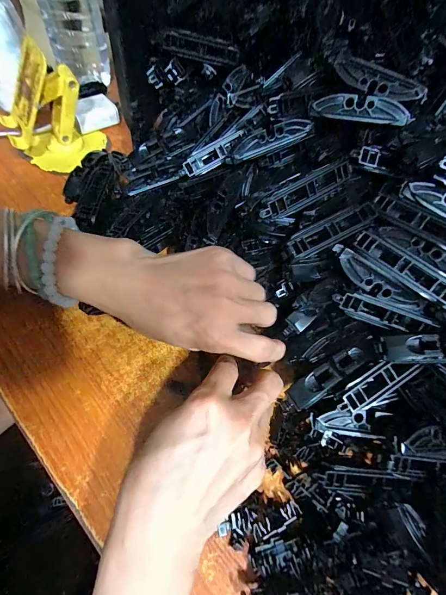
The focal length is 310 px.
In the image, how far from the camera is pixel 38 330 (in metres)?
0.260

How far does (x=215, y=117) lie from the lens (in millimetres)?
331

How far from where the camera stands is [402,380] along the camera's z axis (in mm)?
216

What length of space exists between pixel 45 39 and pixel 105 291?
730 mm

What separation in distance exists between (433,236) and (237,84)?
9.94 inches

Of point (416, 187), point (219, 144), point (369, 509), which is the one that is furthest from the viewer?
point (219, 144)

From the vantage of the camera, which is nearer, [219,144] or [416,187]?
[416,187]

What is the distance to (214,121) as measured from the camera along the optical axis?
33.1 centimetres

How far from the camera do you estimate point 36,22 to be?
1.959ft

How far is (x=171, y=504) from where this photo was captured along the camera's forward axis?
0.516 ft

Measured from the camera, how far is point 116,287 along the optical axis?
0.201m

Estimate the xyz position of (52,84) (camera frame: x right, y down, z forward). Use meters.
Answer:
(-0.172, -0.215, 0.314)

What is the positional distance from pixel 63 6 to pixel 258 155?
31.5 cm

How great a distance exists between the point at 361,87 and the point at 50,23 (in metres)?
0.383

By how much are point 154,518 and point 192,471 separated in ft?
0.092

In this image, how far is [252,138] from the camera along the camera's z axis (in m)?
0.272

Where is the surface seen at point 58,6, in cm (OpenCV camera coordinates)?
(-19.1, -33.8, 36.1)

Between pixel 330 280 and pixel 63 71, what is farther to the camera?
pixel 63 71

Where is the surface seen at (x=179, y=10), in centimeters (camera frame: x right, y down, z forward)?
(-4.3, -28.0, 30.3)

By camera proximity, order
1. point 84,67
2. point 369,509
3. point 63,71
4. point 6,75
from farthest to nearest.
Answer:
1. point 84,67
2. point 6,75
3. point 63,71
4. point 369,509

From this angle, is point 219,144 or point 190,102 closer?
point 219,144

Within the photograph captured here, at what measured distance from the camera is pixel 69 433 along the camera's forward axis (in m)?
0.224
